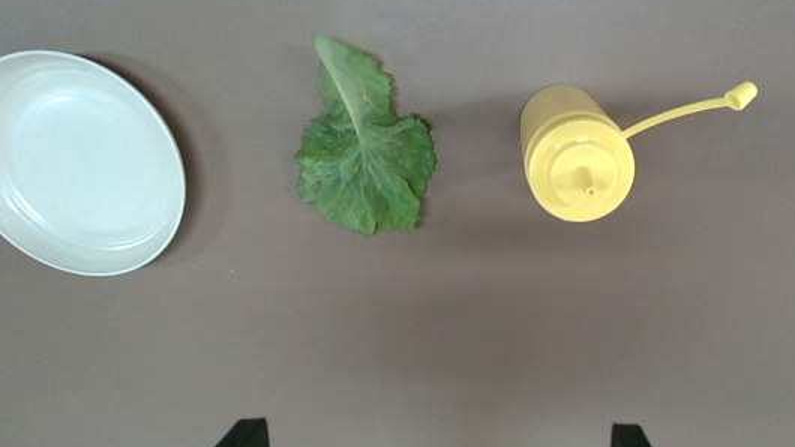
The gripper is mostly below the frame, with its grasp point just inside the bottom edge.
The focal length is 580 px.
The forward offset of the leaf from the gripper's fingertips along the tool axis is 333 mm.
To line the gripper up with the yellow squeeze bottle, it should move 65 mm right and 79 mm up.
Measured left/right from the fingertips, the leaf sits 82 mm left.
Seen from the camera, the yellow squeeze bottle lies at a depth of 322 mm.
